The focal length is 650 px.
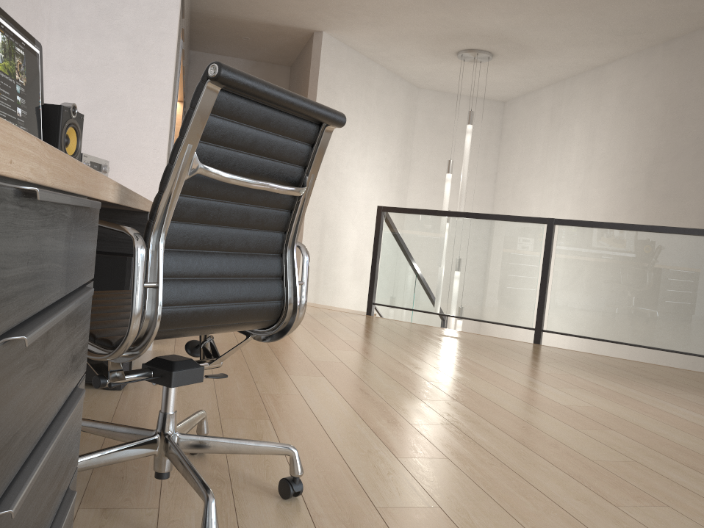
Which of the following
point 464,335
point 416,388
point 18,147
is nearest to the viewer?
point 18,147

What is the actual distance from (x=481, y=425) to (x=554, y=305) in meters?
2.78

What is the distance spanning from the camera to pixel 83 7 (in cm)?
320

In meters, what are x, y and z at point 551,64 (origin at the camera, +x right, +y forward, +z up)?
(2.08, 6.81, 2.08)

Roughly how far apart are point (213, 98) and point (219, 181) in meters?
0.16

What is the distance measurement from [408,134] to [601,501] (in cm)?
686

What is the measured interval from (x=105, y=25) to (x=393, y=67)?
4.79 meters

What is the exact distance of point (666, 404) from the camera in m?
3.36

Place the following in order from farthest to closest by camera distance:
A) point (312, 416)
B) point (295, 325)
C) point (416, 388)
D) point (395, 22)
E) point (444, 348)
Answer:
point (395, 22), point (444, 348), point (416, 388), point (312, 416), point (295, 325)

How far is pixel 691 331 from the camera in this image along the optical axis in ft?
15.2

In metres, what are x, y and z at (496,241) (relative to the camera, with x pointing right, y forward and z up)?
(1.19, 5.37, 0.19)

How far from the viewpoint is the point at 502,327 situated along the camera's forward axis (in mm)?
8231

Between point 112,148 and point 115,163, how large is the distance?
0.24 ft

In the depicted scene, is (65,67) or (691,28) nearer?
(65,67)

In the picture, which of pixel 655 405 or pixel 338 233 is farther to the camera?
pixel 338 233

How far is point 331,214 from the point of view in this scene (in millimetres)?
6980

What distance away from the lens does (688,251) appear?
15.3ft

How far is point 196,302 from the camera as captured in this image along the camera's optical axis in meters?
1.41

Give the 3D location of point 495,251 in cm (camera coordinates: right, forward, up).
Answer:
(118, 537, 10)

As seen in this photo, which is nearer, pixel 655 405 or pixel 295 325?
pixel 295 325

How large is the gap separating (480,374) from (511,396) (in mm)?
489

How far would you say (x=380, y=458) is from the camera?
2.06 metres

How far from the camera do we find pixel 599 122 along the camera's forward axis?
665 cm
